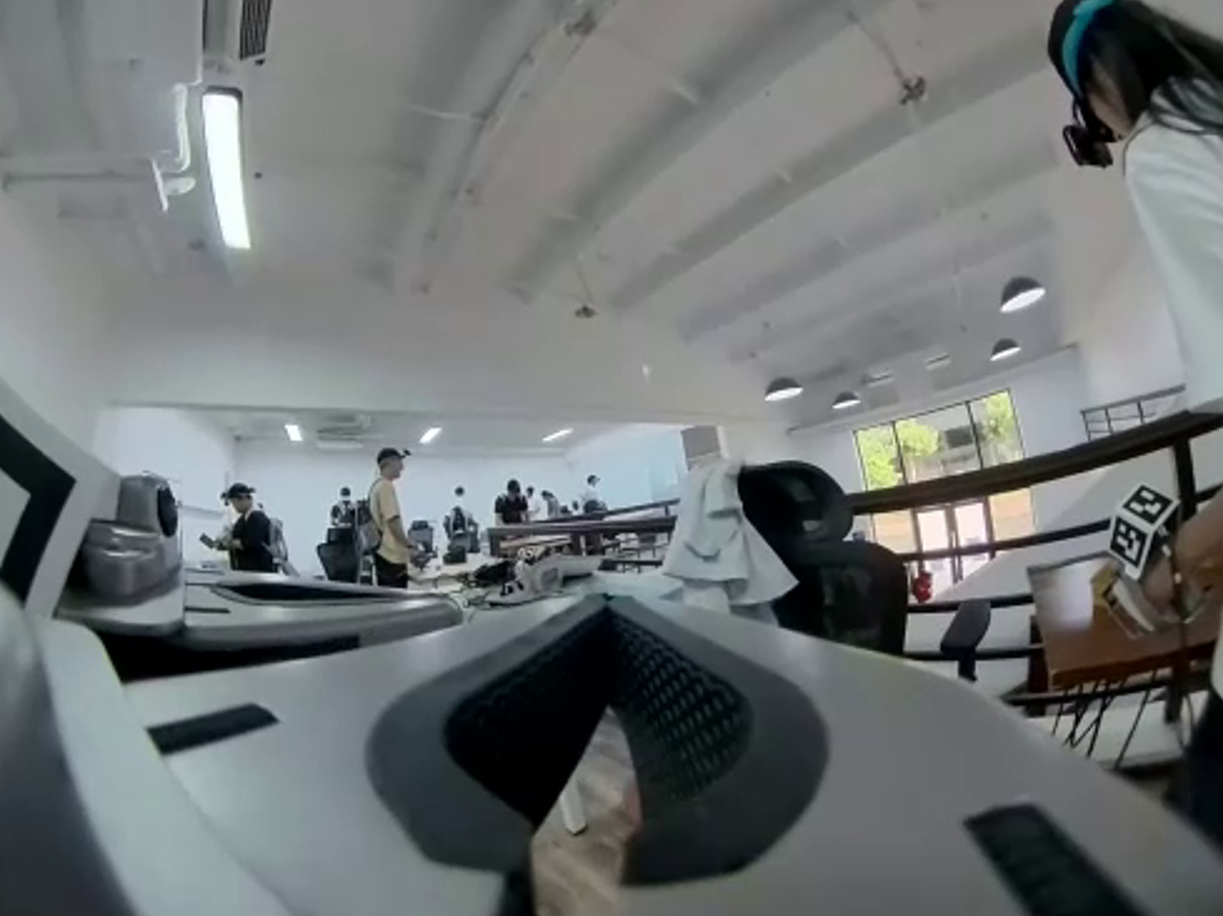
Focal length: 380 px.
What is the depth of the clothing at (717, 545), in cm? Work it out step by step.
True span ≈ 19.1 cm
Opposite edges: (661, 574), (753, 528)
Span in pixels = √((753 − 661)² + (574 − 528)²) = 103 px
Depth = focal length × true span ÷ span in pixels = 380 × 19.1 ÷ 103 = 70.5 cm
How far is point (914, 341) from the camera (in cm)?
586.2
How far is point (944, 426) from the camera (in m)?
5.945
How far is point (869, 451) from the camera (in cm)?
690.5
